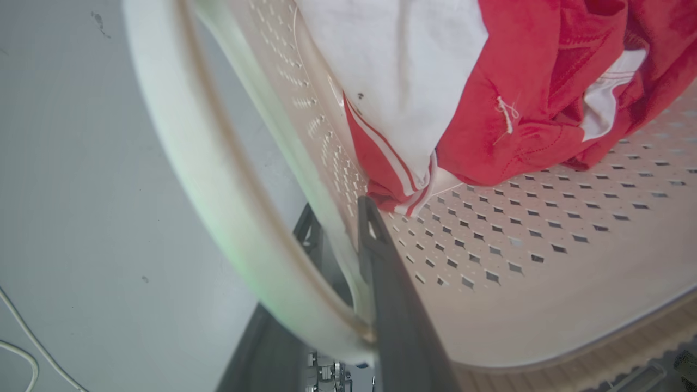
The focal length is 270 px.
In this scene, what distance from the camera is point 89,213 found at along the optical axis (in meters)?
0.419

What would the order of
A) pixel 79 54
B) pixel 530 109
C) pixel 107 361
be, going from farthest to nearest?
pixel 107 361, pixel 79 54, pixel 530 109

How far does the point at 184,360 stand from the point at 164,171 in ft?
1.223

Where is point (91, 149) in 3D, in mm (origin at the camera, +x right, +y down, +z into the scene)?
(-398, -56, 398)

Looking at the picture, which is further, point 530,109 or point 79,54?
point 79,54

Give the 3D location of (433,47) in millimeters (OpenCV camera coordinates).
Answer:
(54, -88, 169)

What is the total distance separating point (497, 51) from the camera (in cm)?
16.4

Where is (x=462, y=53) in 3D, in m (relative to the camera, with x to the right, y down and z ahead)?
(0.072, -0.084, 0.167)

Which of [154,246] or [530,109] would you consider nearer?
[530,109]

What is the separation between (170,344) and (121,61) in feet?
1.628

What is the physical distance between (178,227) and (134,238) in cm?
7.7

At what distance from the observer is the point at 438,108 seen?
18.1 centimetres

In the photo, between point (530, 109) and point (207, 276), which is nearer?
point (530, 109)

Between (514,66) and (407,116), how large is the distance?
0.073 m

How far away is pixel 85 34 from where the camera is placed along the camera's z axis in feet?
1.200

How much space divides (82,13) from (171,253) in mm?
386

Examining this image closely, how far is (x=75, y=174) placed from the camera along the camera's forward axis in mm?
405

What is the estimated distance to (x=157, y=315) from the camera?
47.2 centimetres

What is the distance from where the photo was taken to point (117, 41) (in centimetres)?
36.9

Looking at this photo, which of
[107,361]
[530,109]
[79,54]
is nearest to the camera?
[530,109]

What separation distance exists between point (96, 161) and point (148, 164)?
0.277ft

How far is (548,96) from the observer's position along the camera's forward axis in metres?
0.182

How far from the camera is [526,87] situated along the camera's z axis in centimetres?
17.4
